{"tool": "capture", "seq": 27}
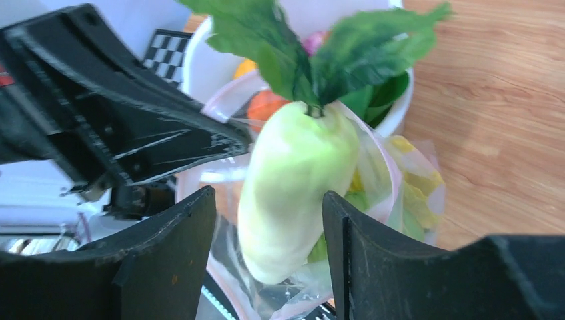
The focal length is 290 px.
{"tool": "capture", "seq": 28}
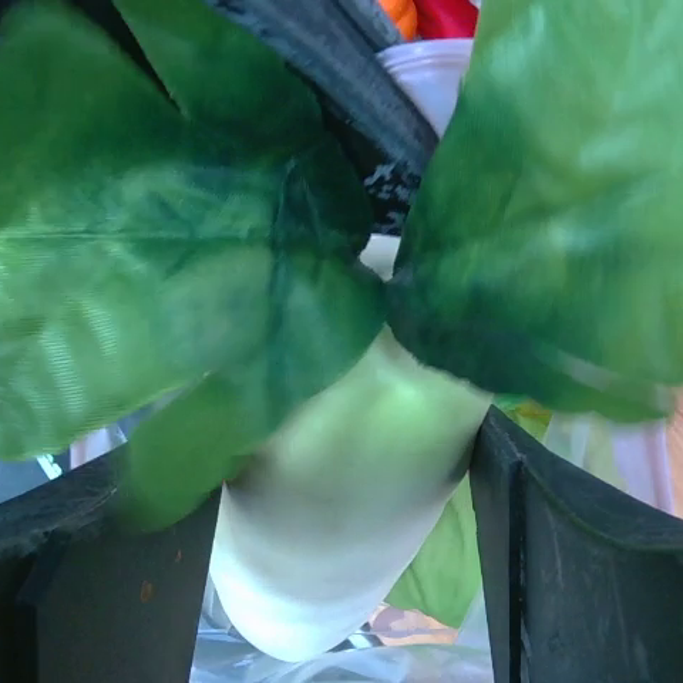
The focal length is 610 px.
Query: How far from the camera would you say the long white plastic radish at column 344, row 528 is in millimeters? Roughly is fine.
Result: 126
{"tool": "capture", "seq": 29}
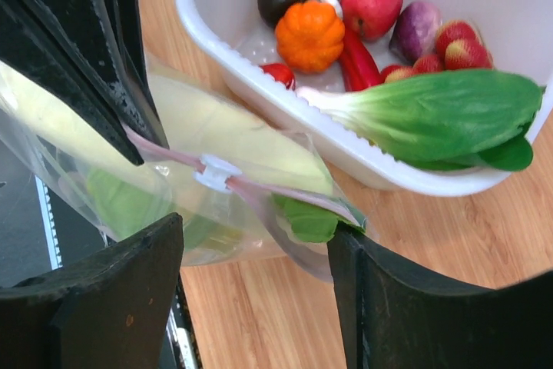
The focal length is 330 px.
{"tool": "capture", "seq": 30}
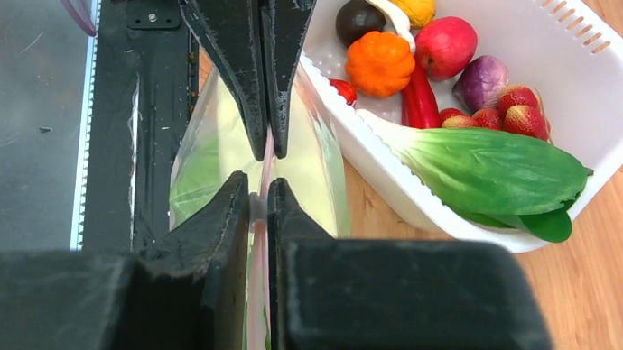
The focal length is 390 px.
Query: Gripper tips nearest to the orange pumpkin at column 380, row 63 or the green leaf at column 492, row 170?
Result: green leaf
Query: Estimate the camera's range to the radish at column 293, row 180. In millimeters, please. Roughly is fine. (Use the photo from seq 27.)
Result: 148
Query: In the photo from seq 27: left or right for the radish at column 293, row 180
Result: right
